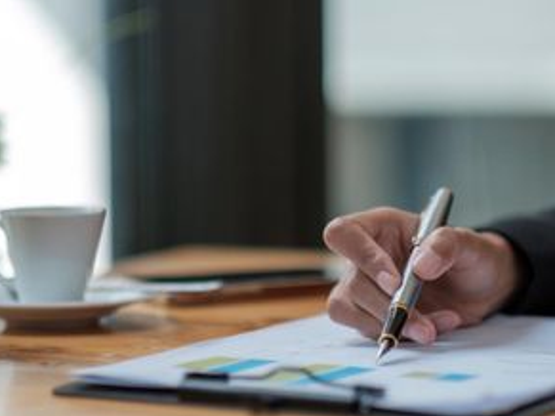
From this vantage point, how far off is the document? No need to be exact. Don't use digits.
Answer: One hundred three centimetres.
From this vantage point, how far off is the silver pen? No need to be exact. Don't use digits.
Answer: One hundred fourteen centimetres.
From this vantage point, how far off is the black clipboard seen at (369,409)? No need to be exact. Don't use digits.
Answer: Ninety-six centimetres.
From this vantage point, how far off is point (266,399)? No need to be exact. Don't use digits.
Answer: Ninety-seven centimetres.
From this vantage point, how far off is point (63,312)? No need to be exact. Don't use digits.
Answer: One hundred twenty-three centimetres.
